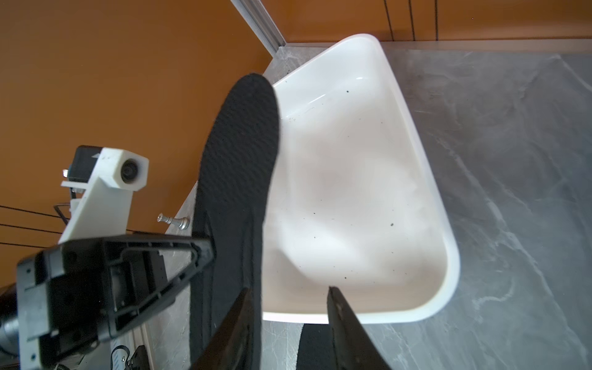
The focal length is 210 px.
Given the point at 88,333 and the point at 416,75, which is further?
the point at 416,75

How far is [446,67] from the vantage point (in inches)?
11.62

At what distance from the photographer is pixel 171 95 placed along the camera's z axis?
491 mm

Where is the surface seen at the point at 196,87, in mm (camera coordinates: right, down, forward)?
(-231, -217, 519)

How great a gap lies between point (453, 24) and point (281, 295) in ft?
1.45

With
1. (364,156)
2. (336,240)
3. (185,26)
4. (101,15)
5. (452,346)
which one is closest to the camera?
(452,346)

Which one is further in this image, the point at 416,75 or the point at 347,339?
the point at 416,75

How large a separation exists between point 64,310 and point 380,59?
14.73 inches

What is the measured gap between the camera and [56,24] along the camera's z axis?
1.154 feet

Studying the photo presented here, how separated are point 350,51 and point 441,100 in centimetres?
14.9

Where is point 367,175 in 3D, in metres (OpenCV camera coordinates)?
(0.112, -0.007, 0.298)

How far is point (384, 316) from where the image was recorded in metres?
0.18

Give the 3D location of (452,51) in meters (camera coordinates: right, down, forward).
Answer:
(0.236, -0.174, 0.299)

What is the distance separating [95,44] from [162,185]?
29.7 cm

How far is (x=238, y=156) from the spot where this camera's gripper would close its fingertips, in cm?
12.0

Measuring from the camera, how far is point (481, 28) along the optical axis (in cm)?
28.8

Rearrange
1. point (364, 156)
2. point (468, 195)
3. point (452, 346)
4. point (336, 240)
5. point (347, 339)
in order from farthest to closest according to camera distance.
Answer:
point (364, 156) > point (336, 240) > point (468, 195) > point (452, 346) > point (347, 339)

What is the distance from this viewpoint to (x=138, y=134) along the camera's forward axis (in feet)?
1.57

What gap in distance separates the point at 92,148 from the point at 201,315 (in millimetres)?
167

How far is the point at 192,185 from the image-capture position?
0.60 m

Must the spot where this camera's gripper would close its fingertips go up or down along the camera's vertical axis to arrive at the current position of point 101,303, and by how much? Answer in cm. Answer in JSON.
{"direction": "down", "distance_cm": 3.0}

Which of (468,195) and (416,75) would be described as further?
(416,75)

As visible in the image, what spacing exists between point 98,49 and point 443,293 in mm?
620

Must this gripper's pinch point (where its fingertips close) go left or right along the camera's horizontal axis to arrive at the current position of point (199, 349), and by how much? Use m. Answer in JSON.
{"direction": "left", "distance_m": 0.067}

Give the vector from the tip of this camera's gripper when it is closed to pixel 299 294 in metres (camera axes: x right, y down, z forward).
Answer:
(0.013, 0.093, 0.185)

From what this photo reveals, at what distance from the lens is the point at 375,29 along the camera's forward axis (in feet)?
1.27

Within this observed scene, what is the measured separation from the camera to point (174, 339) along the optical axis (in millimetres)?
404
